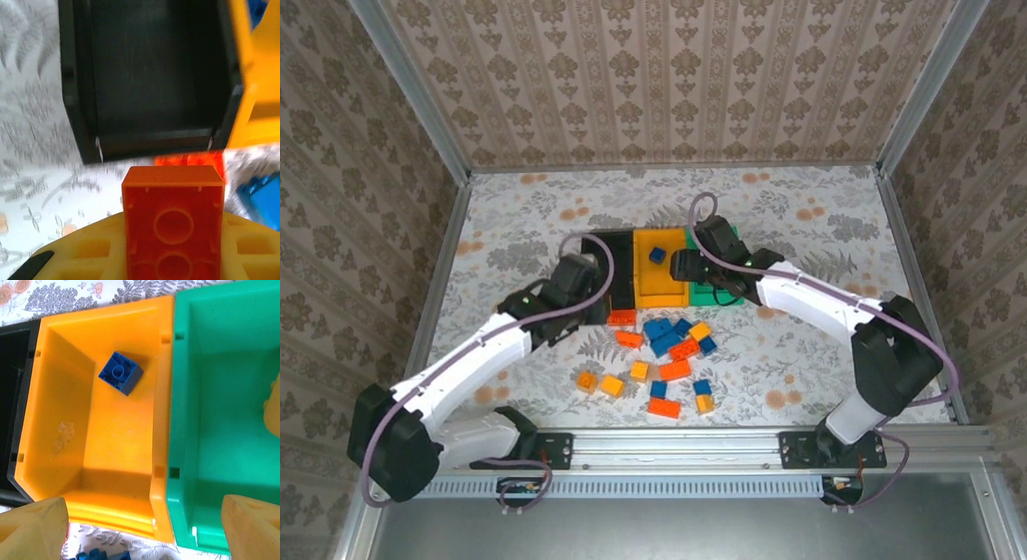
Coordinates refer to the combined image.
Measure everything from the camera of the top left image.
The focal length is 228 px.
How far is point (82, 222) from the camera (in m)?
0.201
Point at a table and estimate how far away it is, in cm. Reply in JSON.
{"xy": [20, 116], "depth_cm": 20.4}
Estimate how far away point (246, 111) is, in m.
0.172
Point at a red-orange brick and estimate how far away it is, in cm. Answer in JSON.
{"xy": [174, 222], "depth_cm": 6.5}
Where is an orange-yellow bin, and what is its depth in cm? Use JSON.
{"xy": [271, 82], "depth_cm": 25.0}
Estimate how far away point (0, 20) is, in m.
0.211
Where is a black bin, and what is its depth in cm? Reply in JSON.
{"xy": [149, 145], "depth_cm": 18.2}
